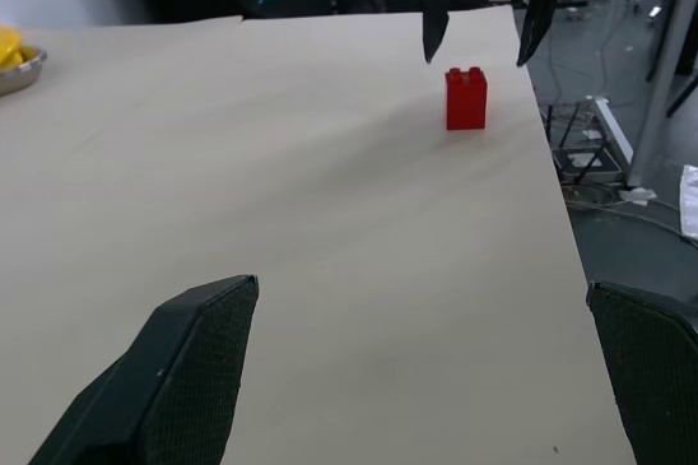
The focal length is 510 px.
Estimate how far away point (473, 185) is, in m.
0.338
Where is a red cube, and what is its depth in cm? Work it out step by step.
Pixel: (466, 87)
Edges: (466, 71), (466, 129)
Apparent size = 129 − 71 = 58 px
Actual size ≈ 4.2 cm
Depth = focal length × actual size / apparent size = 510 × 4.2 / 58 = 36.9 cm
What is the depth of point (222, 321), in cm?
8.3
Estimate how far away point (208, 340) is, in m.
0.075
